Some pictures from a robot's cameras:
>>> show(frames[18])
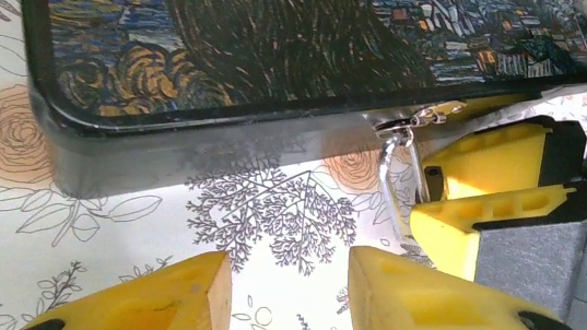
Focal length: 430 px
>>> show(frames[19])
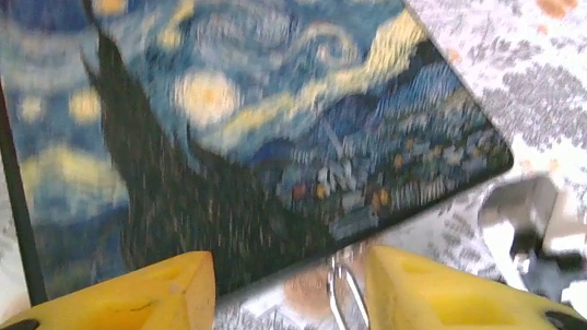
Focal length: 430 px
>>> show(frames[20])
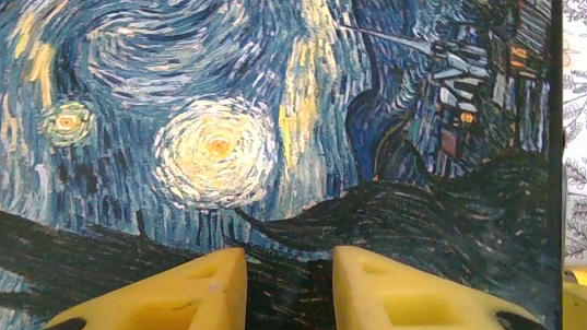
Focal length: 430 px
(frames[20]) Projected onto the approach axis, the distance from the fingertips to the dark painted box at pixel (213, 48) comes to 49 mm.
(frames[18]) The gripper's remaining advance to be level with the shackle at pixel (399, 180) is 121 mm.
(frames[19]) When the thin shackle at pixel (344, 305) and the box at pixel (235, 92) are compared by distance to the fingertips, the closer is the box.
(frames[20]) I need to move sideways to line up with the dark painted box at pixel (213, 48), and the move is 22 mm left.
